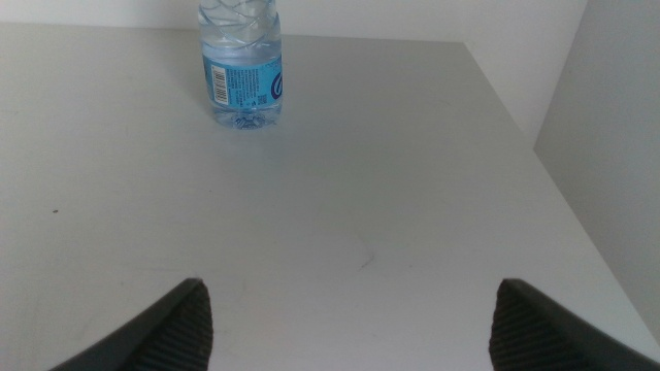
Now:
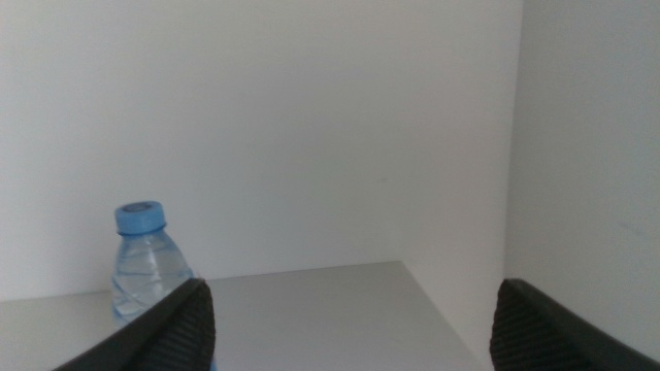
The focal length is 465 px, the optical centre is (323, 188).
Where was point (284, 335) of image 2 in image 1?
[347, 85]
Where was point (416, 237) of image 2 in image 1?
[486, 18]
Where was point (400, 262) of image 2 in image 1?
[464, 43]
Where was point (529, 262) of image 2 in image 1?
[596, 55]
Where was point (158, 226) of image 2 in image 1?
out of view
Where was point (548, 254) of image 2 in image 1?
[619, 45]
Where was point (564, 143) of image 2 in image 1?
out of view
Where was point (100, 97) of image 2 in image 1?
out of view
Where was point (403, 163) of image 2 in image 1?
out of view
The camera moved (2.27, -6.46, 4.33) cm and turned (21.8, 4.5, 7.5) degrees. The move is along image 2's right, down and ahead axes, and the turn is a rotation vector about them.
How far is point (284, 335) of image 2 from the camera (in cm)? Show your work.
Same point in image 1: (347, 85)
Lens distortion: small
Corrected for the turn = (347, 85) rotated by (-21.8, -4.5, -7.5) degrees = (308, 264)
Shift in y = 264 - 335 = -71 px
Pixels from centre = 264 - 188 = 76 px
Depth = (focal length * move down - pixels from centre * move ahead) / shift = (465 * (-6.46) - 76 * 4.33) / (-71) = (-3003.9 - 329.08) / (-71) = -3332.98 / (-71) = 46.9 cm
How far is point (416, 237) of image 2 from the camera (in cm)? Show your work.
Same point in image 1: (486, 18)
Lens distortion: small
Corrected for the turn = (486, 18) rotated by (-21.8, -4.5, -7.5) degrees = (426, 188)
Shift in y = 188 - 237 = -49 px
Pixels from centre = 188 - 188 = 0 px
Depth = (focal length * move down - pixels from centre * move ahead) / shift = (465 * (-6.46) - 0 * 4.33) / (-49) = (-3003.9 - 0) / (-49) = -3003.9 / (-49) = 61.3 cm
